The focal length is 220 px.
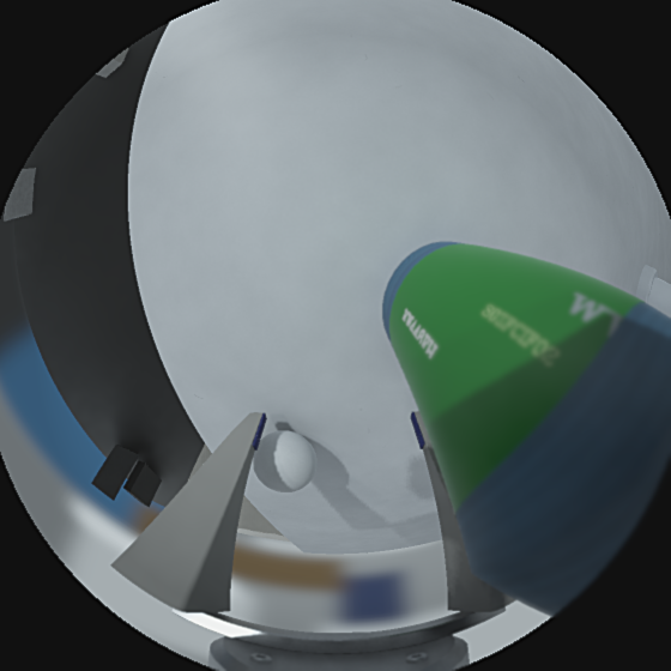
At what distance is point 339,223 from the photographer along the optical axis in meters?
0.078

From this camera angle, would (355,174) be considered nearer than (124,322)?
Yes

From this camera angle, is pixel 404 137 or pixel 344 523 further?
pixel 344 523

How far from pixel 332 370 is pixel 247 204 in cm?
8.5

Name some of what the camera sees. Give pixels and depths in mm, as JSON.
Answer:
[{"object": "bottle", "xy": [519, 409], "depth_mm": 19}, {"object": "ball", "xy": [284, 461], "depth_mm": 98}]

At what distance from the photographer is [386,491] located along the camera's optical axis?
172 millimetres

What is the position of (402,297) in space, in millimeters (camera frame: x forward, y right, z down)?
(69, 22, -12)

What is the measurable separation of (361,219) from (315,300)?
0.038 metres

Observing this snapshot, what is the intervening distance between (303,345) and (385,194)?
0.074 metres

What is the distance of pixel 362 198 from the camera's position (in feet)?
0.240

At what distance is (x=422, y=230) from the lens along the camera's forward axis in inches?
3.07

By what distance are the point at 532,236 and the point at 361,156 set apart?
3.70 inches

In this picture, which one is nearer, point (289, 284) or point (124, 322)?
point (289, 284)

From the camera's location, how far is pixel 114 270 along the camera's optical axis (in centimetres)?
73.0

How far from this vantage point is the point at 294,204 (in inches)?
2.91

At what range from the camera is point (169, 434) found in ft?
4.234

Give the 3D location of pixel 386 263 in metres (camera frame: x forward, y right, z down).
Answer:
(0.084, 0.021, -0.029)

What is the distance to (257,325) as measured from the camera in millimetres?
97
